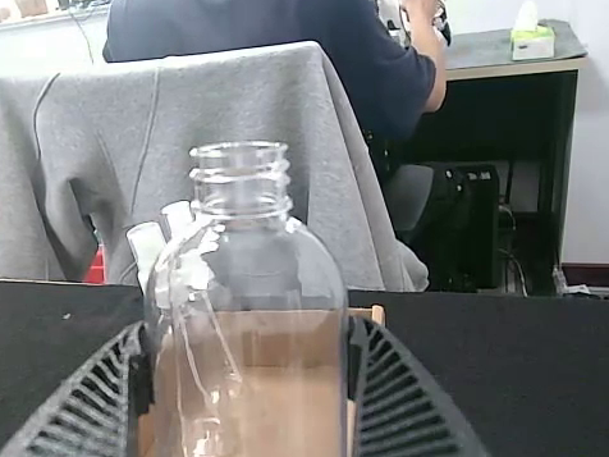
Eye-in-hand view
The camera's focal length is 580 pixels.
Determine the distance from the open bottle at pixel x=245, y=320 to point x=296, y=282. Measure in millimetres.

13 mm

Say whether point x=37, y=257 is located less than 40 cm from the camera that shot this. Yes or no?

no

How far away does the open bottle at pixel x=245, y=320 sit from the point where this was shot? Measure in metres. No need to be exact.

The depth is 0.12 m.

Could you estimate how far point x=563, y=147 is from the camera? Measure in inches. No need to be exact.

Roughly 51 in from the viewpoint.

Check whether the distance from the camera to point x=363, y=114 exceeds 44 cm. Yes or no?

yes

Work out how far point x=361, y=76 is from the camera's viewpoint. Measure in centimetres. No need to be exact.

Maybe 73 cm.

